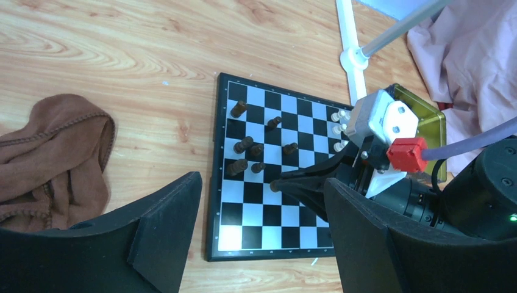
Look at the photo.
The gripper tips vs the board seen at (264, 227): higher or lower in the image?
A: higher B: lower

A

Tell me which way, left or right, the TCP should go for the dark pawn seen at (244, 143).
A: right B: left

B

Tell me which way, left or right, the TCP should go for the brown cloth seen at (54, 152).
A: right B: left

B

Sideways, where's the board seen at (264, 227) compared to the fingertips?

Right 0.002 meters

